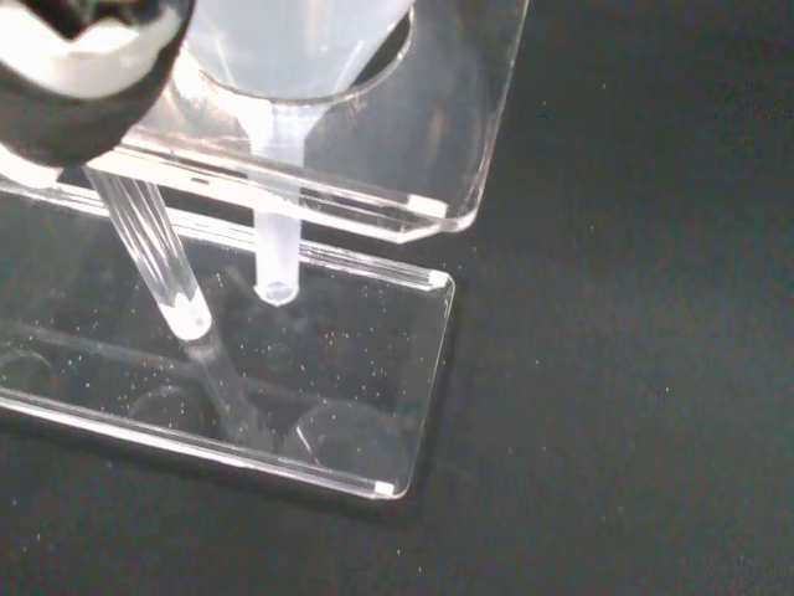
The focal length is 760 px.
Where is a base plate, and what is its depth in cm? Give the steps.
Pixel: (310, 390)
Opposite edges: (178, 452), (231, 225)
Size in the image = √((231 - 178)² + (452 - 225)²) = 233 px
Physical size ≈ 10.0 cm
Depth = focal length · physical size / size in the image = 760 · 10.0 / 233 = 32.6 cm
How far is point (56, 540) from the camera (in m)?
0.270
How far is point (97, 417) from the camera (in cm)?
29.0
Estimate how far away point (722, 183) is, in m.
0.352
